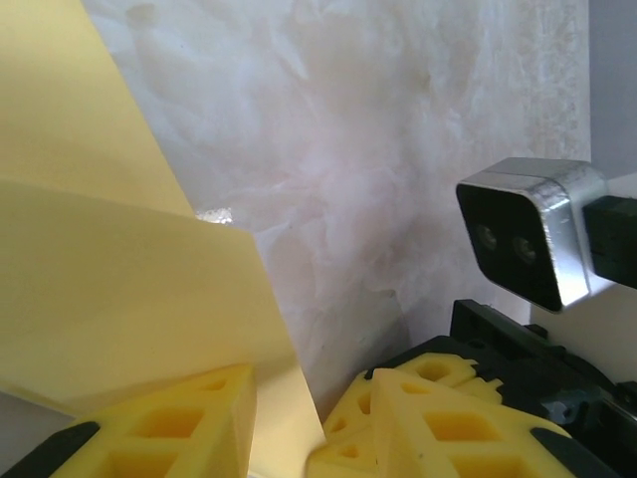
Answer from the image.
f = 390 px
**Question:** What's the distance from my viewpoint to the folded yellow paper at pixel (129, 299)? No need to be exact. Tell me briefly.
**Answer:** 8 centimetres from the camera.

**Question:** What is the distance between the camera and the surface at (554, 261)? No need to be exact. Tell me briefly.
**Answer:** Depth: 10 centimetres.

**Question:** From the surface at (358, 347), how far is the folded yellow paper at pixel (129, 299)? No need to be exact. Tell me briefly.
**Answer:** 10 centimetres

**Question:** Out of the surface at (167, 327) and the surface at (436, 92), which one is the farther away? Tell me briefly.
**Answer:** My answer is the surface at (436, 92).

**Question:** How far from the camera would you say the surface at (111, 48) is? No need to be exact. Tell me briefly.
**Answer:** 9 centimetres from the camera.

